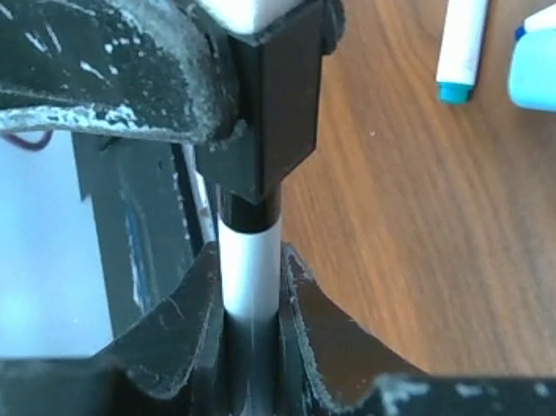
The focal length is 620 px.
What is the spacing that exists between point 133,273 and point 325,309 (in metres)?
0.324

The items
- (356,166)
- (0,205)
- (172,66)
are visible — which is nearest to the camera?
(172,66)

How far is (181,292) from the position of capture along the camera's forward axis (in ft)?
0.353

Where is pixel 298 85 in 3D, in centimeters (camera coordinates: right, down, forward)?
(0.2, -1.4, 7.0)

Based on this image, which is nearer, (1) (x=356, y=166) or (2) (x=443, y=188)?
(2) (x=443, y=188)

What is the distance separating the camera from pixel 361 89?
0.262m

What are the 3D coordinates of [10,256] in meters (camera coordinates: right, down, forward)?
(-0.264, 0.047, 0.603)

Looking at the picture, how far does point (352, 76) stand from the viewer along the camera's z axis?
0.874 ft

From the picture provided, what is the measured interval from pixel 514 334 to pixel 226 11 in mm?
183

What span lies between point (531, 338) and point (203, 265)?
132 mm

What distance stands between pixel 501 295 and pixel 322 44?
165mm

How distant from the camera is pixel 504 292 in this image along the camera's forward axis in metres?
0.213

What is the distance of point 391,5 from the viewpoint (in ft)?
0.819

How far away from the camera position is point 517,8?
0.208 metres

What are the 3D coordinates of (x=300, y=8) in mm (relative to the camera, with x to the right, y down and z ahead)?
(2, -21, 65)

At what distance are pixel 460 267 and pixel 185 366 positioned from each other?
0.553 feet

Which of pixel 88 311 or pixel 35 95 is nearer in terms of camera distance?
pixel 35 95

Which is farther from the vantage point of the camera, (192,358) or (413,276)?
(413,276)

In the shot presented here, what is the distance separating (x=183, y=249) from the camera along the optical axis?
1.196 ft

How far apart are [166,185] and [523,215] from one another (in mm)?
230

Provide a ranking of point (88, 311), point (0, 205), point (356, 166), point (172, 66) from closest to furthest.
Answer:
point (172, 66)
point (356, 166)
point (88, 311)
point (0, 205)

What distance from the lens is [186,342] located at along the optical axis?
0.086 meters

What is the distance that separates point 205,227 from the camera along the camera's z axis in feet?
1.187
